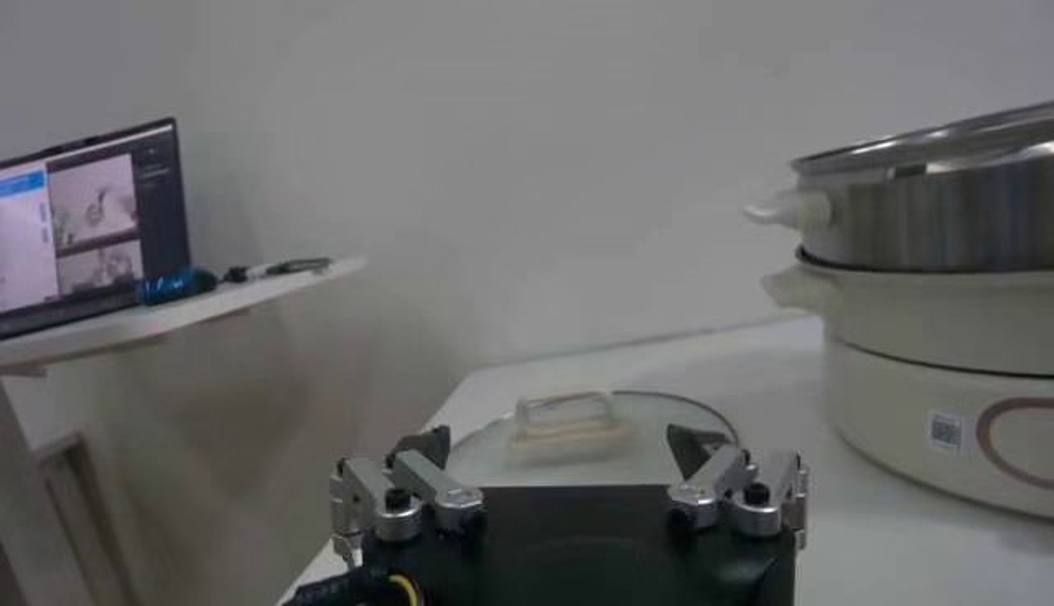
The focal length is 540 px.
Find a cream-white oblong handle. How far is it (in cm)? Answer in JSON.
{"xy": [796, 209], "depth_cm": 36.6}
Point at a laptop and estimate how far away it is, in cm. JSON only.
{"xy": [93, 213], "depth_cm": 77.6}
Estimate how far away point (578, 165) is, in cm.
75.4
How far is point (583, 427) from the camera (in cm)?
47.5
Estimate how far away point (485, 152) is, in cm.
77.2
